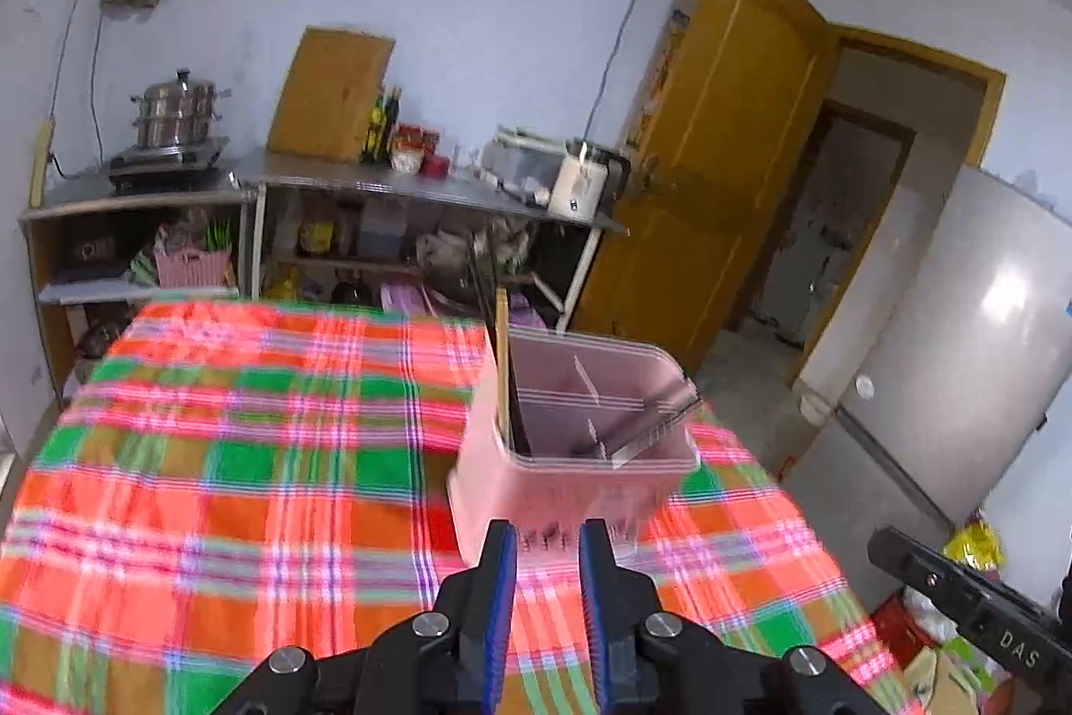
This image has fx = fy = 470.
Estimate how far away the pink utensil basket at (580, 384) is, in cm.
34.8
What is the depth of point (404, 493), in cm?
34.5
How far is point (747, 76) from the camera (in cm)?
131.8
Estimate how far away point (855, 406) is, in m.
1.059
